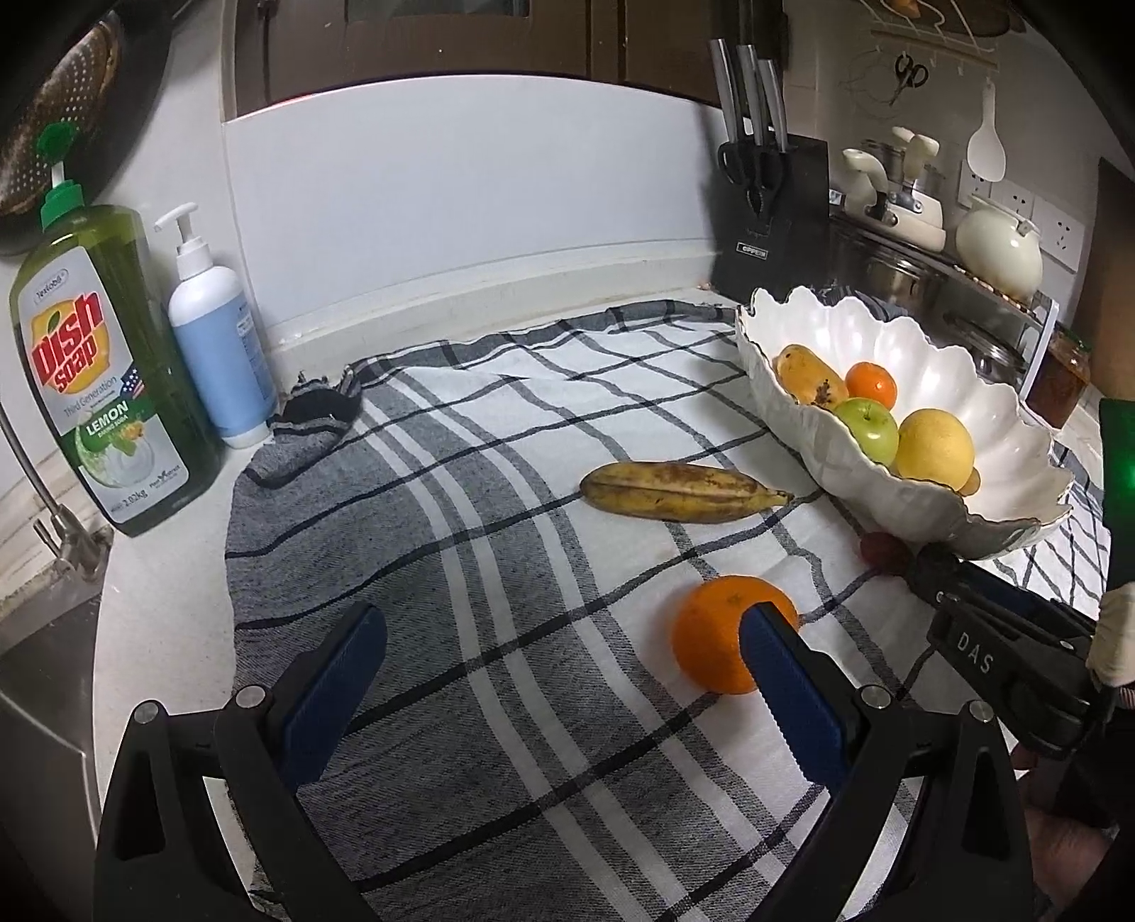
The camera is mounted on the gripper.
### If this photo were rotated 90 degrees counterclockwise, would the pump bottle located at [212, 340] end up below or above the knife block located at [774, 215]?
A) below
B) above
A) below

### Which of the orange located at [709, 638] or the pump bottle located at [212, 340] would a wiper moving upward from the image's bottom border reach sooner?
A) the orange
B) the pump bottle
A) the orange

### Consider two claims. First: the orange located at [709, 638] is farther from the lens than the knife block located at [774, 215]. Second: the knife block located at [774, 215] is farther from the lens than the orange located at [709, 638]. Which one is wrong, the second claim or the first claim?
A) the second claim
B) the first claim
B) the first claim

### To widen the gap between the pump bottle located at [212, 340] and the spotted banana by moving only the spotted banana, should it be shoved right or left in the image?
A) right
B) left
A) right

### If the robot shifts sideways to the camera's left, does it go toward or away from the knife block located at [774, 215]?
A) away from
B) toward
A) away from

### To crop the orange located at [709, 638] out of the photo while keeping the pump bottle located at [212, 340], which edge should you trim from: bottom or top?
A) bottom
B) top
A) bottom

